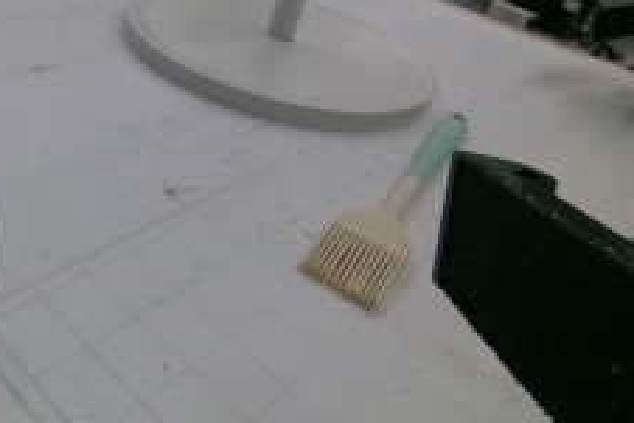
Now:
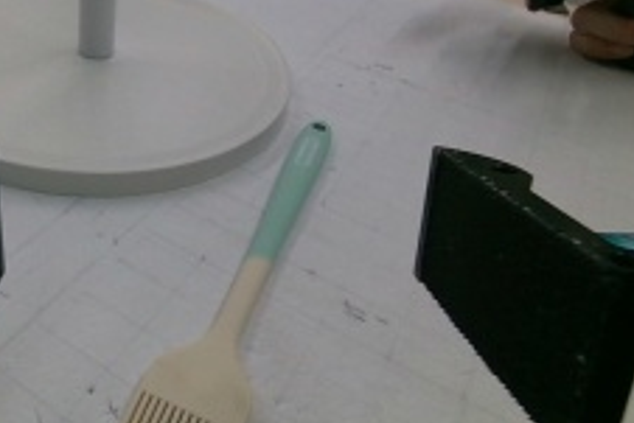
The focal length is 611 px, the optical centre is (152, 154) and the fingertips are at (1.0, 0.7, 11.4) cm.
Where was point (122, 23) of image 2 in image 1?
[297, 23]
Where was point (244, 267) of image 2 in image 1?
[401, 181]
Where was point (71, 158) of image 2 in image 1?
[270, 92]
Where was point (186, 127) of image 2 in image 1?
[355, 92]
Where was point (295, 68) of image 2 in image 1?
[438, 79]
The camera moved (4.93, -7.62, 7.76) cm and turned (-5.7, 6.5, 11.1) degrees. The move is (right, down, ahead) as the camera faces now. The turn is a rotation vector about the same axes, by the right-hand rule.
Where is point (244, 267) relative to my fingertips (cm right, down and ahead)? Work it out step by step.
Same point in image 1: (401, 181)
Lens distortion: small
Without the rotation = (401, 181) rotated by (5.7, -6.5, -11.1) degrees = (319, 80)
Shift in y = 80 − 267 = -187 px
Pixels from centre = 80 − 154 = -74 px
Depth = (focal length × move down − pixels from centre × move ahead) ÷ shift = (611 × (-7.62) − (-74) × 7.76) ÷ (-187) = (-4655.82 − (-574.24)) ÷ (-187) = -4081.58 ÷ (-187) = 21.8 cm
Right of the camera = (x − centre x) × depth ÷ focal length = (244 − 152) × 21.8 ÷ 611 = 3.3 cm
Down from the camera = (y − centre y) × depth ÷ focal length = (267 − 154) × 21.8 ÷ 611 = 4.0 cm
Offset = (right, down, depth) − fingertips = (3.3, 4.0, 21.8) − (1.0, 0.7, 11.4) = (2.3, 3.3, 10.4) cm
Between the fingers? no
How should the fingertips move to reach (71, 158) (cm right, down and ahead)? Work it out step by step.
Same point in image 1: (270, 92)
Lens distortion: small
Without the rotation = (270, 92) rotated by (5.7, -6.5, -11.1) degrees = (181, 16)
Shift in y = 16 − 158 = -142 px
Pixels from centre = 16 − 154 = -138 px
Depth = (focal length × move down − pixels from centre × move ahead) ÷ shift = (611 × (-7.62) − (-138) × 7.76) ÷ (-142) = (-4655.82 − (-1070.88)) ÷ (-142) = -3584.94 ÷ (-142) = 25.2 cm
Right of the camera = (x − centre x) × depth ÷ focal length = (71 − 152) × 25.2 ÷ 611 = -3.3 cm
Down from the camera = (y − centre y) × depth ÷ focal length = (158 − 154) × 25.2 ÷ 611 = 0.2 cm
Offset = (right, down, depth) − fingertips = (-3.3, 0.2, 25.2) − (1.0, 0.7, 11.4) = (-4.3, -0.5, 13.8) cm
Between the fingers? no
